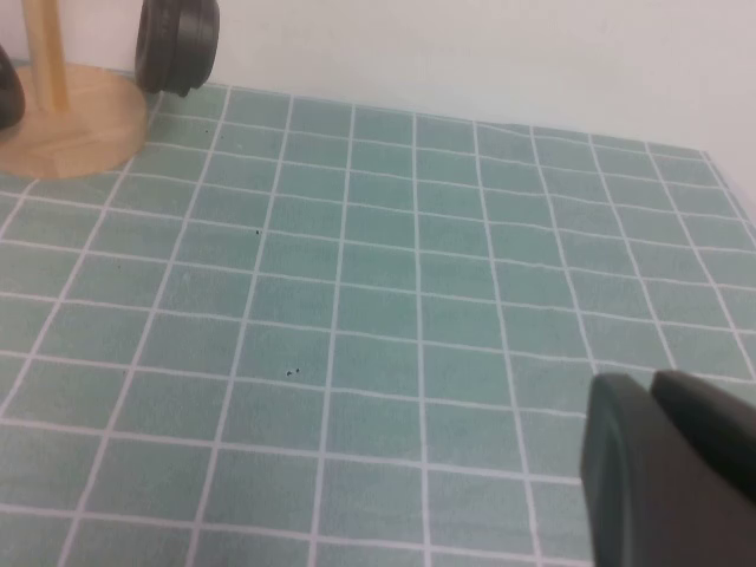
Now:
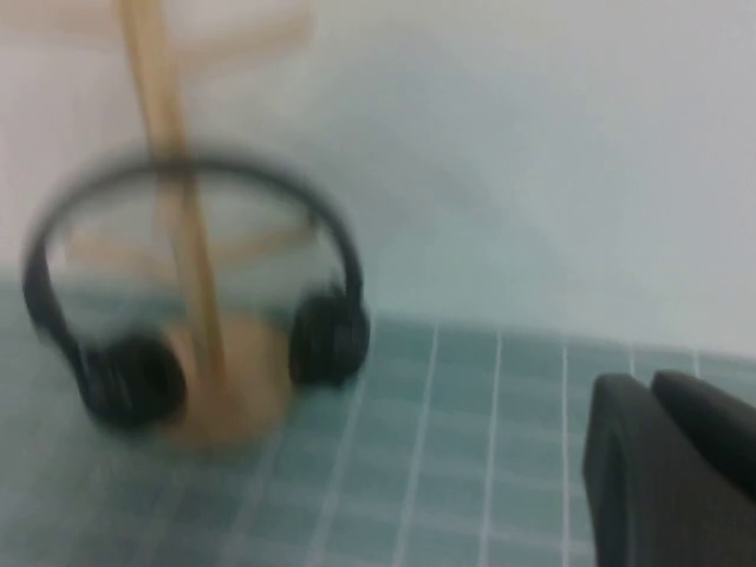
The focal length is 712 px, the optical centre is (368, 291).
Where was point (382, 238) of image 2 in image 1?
out of view
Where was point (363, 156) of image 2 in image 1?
out of view
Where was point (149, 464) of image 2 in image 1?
out of view
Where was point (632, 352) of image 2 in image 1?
[472, 120]
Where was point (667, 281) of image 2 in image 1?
[504, 37]
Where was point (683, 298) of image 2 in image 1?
[517, 57]
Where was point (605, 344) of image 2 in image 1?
[448, 113]
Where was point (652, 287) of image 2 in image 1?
[490, 44]
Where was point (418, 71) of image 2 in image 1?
out of view
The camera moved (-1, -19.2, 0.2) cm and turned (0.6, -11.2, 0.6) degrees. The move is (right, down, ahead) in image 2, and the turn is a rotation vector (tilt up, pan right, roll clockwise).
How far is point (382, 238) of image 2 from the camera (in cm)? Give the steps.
Match in image 1: out of view, so can't triangulate
Estimated depth ~ 55.6 cm
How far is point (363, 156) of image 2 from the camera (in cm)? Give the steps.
Match in image 1: out of view, so can't triangulate
Estimated depth ~ 51.1 cm
